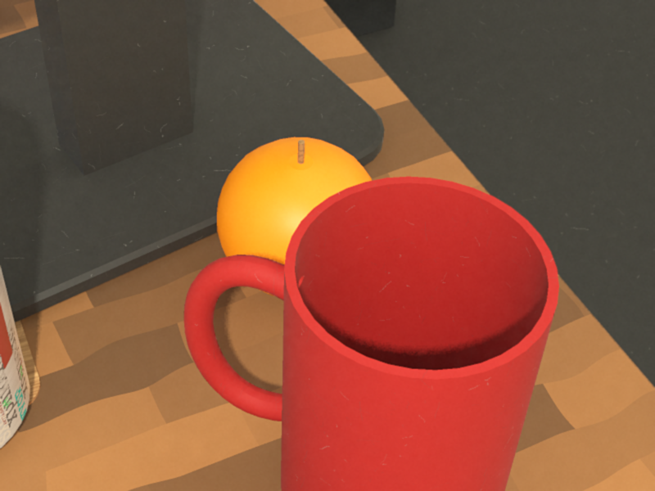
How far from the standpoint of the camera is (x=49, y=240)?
1.548ft

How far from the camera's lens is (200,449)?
1.368 feet

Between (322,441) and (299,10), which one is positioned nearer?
(322,441)

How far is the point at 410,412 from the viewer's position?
0.312 meters

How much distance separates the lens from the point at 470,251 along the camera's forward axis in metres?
0.367

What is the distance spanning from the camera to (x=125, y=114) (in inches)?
19.36

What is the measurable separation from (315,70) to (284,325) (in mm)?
246

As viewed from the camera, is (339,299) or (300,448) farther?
(339,299)

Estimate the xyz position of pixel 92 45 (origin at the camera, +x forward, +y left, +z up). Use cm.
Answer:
(45.8, 9.5, 8.1)

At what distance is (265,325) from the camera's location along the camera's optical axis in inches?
18.08

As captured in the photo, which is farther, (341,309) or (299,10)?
(299,10)

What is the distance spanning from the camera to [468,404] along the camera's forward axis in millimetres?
313

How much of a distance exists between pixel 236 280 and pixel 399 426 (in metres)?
0.070

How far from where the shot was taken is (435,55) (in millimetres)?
2134

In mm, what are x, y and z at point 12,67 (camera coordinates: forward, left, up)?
(551, 153, 86)

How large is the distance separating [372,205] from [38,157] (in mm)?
208

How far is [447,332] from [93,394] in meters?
0.138
